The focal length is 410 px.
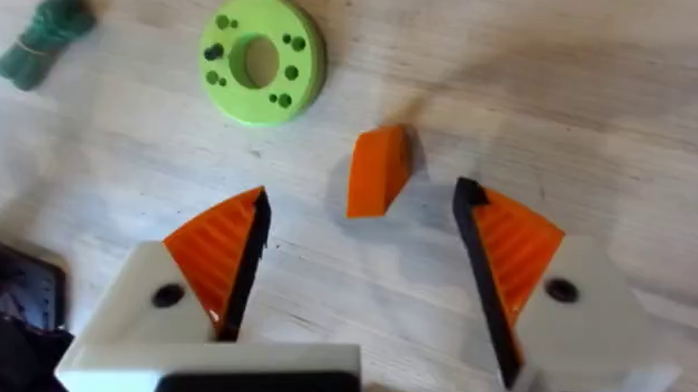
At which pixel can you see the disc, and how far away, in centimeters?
[261,61], 30.2 centimeters

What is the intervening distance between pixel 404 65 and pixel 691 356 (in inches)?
10.57

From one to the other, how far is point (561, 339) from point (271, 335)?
0.248 metres

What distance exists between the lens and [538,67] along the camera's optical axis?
26.0 centimetres

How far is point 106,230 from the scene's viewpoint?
1.221 feet

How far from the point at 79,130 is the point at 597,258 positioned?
400mm

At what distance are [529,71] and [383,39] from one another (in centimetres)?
9.8

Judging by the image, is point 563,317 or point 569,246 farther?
point 569,246

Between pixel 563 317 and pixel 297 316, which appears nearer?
pixel 563 317

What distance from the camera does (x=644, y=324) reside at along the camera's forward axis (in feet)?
0.515

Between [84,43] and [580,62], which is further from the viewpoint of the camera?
[84,43]

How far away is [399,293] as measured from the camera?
0.310m

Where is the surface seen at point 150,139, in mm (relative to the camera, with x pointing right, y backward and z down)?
(-166, -344, -47)

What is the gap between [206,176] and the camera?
336 millimetres

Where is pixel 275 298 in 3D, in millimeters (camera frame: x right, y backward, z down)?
(-60, -339, 84)

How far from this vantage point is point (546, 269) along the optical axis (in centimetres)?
18.0

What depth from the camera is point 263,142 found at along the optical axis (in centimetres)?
31.8

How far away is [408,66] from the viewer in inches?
11.06
